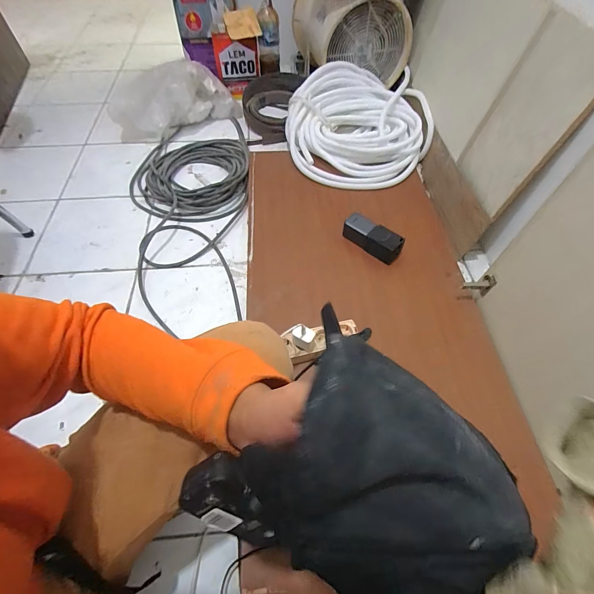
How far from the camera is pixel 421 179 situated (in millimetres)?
1073

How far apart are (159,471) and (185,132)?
1290mm

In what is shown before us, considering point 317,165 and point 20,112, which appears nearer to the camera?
point 317,165

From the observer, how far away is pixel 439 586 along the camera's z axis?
187 millimetres

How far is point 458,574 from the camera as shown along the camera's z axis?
0.179 m

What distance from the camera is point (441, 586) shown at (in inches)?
7.34

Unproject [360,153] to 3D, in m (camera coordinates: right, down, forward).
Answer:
(0.207, -0.464, 1.049)

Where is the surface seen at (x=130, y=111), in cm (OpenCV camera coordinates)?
(-63.7, -70.7, 123.5)

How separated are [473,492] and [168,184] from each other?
1.117 meters

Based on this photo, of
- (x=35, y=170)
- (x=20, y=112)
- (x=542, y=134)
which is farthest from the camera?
(x=20, y=112)

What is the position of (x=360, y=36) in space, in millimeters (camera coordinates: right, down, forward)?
(227, -934, 1159)

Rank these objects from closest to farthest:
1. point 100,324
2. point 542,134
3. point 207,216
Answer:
1. point 100,324
2. point 542,134
3. point 207,216

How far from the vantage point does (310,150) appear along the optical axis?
1093mm

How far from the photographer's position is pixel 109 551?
0.345 meters

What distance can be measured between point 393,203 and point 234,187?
0.504 meters

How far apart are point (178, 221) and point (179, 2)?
3.001ft

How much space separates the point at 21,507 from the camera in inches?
10.12

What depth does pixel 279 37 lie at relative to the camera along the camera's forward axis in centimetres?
134.1

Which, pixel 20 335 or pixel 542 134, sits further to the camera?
pixel 542 134

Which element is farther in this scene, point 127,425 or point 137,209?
point 137,209

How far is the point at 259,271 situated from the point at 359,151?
1.791 feet

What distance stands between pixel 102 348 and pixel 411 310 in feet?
2.277

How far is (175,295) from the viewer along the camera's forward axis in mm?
879
